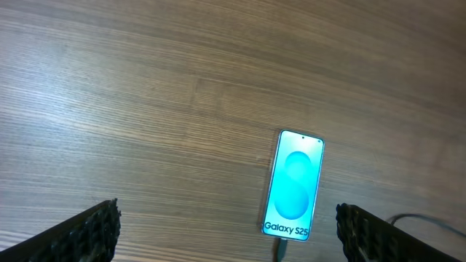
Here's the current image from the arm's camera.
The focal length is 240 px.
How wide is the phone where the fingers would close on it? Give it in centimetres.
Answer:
6.9
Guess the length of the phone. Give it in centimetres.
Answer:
14.5
